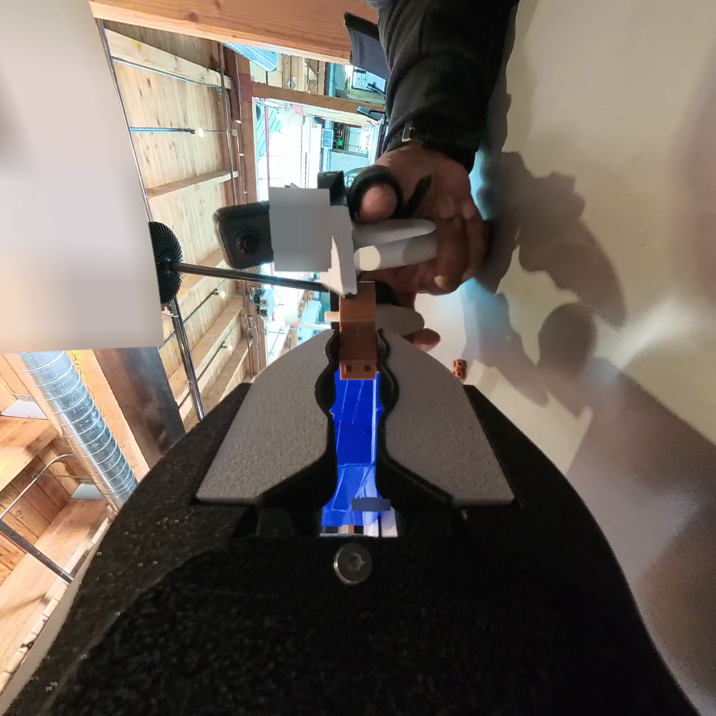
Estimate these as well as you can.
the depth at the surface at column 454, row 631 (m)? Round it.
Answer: It's 0.04 meters away.
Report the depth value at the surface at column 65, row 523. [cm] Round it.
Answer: It's roughly 291 centimeters from the lens.
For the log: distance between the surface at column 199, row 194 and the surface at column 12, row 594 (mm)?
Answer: Roughly 4970 millimeters in a straight line.
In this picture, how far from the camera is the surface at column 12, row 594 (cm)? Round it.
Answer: Somewhere near 245 centimeters.
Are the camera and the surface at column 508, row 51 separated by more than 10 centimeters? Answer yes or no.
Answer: yes
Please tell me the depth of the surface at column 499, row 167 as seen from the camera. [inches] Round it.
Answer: Depth: 9 inches.
